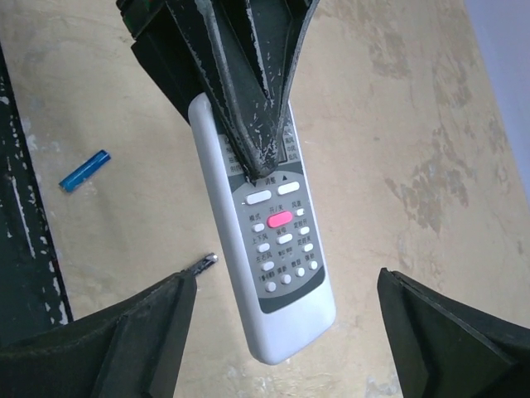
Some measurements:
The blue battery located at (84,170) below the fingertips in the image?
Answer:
No.
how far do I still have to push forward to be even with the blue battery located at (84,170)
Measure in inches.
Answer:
5.1 inches along the approach axis.
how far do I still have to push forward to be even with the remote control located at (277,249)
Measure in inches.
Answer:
0.8 inches along the approach axis.
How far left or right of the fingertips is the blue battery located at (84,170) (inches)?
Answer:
Probably 6.3 inches to the left.
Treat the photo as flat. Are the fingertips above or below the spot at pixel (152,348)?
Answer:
In the photo, the fingertips are above the spot at pixel (152,348).
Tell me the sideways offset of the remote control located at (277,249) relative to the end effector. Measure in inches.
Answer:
Estimate: 0.2 inches to the left.
